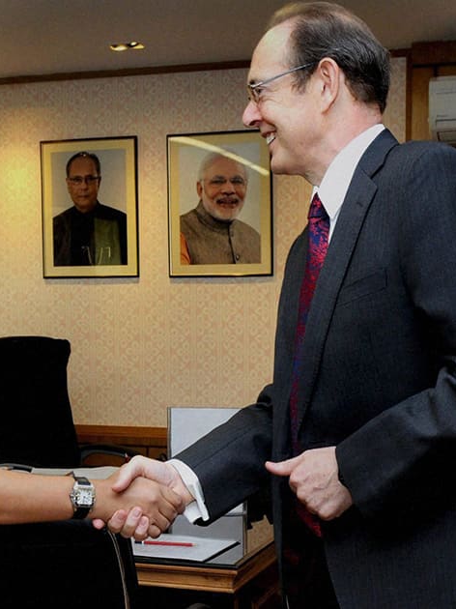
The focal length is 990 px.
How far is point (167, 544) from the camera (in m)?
3.135
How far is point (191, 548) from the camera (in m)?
3.070
